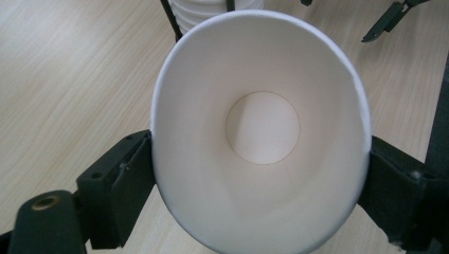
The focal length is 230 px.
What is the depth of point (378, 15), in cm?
28.4
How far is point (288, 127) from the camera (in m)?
0.119
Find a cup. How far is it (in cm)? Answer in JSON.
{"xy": [259, 131], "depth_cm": 12.3}
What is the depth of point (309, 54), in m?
0.085
